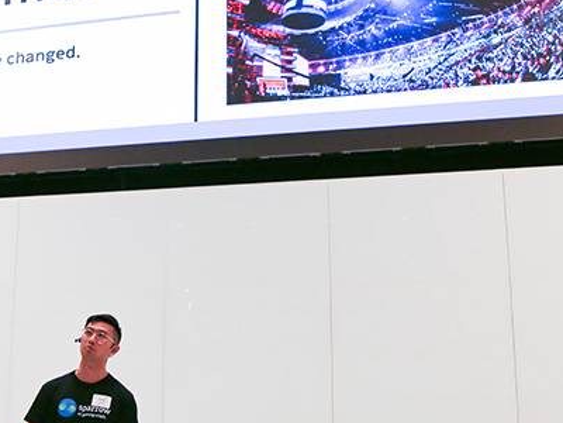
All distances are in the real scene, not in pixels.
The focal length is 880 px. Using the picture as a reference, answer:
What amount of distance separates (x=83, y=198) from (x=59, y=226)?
0.22m

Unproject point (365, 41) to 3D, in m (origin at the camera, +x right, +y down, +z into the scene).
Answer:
(0.45, -0.92, 4.86)

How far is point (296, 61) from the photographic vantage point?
4.92 metres

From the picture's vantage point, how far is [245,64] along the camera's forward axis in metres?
4.95

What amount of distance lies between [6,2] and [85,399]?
10.7 ft

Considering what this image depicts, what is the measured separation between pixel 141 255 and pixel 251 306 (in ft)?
2.27

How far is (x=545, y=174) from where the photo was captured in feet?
15.4

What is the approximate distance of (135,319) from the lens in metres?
4.82

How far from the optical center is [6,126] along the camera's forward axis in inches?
201

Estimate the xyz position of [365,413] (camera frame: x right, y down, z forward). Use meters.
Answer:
(0.42, 1.02, 4.53)

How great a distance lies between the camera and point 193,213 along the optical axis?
491 cm

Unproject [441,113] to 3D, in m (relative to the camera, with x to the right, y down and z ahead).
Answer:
(0.83, -0.51, 4.74)

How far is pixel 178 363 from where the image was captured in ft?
15.5

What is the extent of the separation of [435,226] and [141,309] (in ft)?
5.39

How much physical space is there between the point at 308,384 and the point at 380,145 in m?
1.31

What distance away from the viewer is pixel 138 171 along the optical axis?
16.4 ft

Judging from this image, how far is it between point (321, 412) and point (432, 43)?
203 centimetres

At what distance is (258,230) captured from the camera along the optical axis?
4849 millimetres
